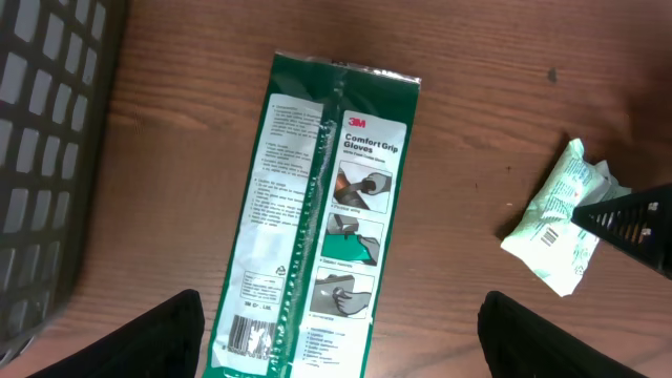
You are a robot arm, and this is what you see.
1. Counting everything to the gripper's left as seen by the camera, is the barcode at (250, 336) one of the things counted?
yes
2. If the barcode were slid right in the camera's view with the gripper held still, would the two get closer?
yes
